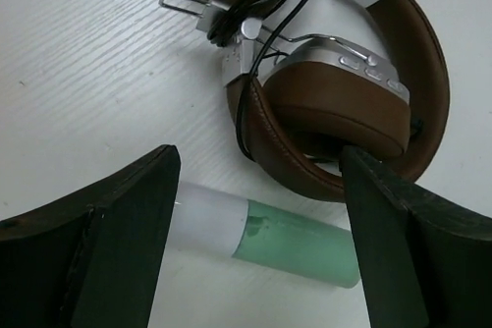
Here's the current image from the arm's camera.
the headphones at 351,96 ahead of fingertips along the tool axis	1 inch
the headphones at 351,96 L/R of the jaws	right
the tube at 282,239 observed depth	8 inches
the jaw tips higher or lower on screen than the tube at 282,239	higher
